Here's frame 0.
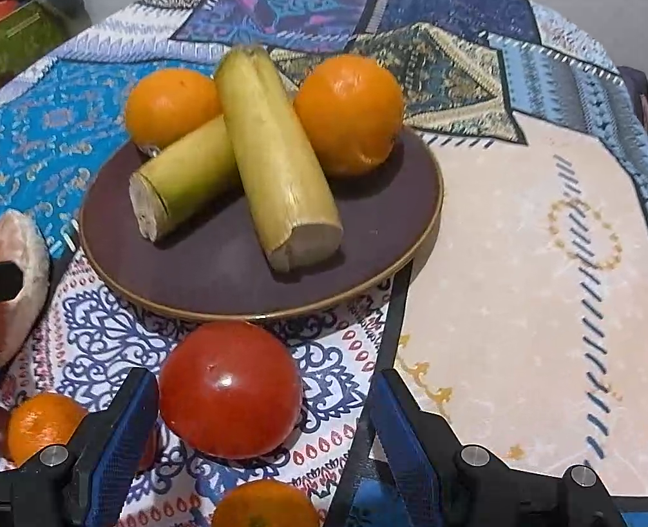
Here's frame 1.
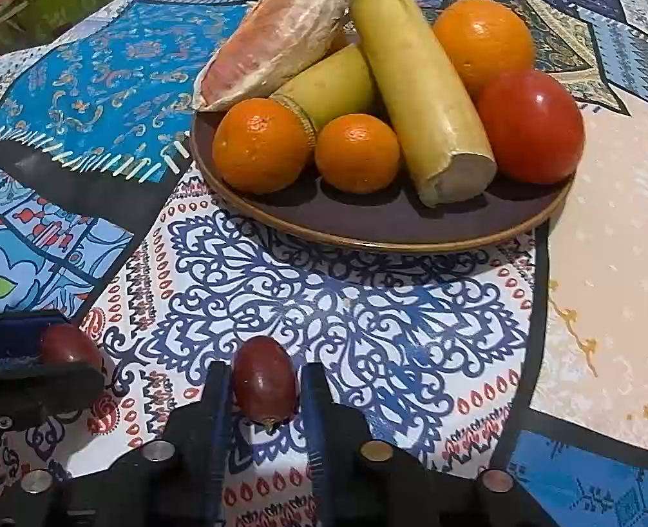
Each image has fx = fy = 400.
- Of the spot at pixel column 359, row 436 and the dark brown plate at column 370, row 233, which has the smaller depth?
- The spot at pixel column 359, row 436
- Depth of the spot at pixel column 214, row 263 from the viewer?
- About 155 mm
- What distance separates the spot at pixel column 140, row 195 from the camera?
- About 183 mm
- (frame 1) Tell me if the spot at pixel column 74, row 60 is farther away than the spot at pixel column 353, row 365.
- Yep
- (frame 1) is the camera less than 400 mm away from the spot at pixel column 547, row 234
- Yep
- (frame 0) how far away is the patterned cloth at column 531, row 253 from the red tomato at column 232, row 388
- About 164 mm
